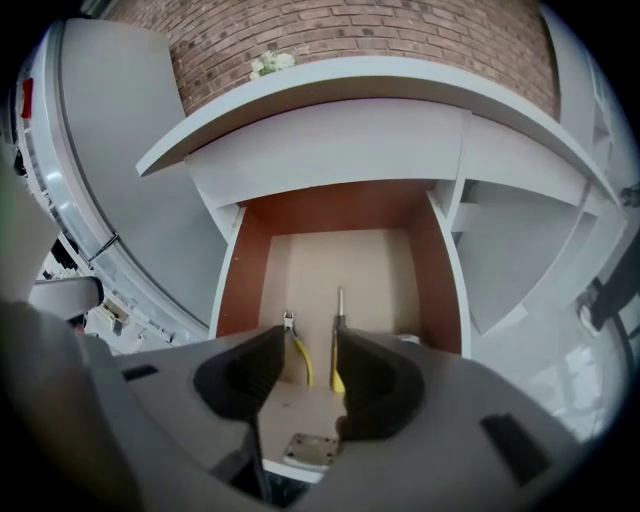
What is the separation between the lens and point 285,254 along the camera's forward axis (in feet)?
0.982

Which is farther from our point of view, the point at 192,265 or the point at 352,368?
the point at 192,265

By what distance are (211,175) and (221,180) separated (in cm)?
1.5

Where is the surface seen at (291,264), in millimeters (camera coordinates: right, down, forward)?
(-47, 18, 288)

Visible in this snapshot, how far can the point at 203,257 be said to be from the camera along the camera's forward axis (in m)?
0.558

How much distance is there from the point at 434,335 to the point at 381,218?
0.195 m

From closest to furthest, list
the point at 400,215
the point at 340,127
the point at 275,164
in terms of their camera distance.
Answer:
the point at 340,127
the point at 275,164
the point at 400,215

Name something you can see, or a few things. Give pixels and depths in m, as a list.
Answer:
- open drawer [344, 250]: 0.272 m
- screwdriver [340, 308]: 0.236 m

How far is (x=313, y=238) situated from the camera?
11.67 inches

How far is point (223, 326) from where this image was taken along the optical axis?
0.585ft

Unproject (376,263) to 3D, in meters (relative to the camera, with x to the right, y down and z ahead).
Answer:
(0.104, 0.015, 0.249)

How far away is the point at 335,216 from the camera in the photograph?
25.7 cm

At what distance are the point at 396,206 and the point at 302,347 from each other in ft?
0.886

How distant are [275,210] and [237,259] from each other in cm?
10.4

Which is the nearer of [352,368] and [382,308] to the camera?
[352,368]

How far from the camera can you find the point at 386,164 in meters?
0.128

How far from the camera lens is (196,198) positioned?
52.3 cm

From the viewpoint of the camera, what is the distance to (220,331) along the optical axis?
0.565 feet
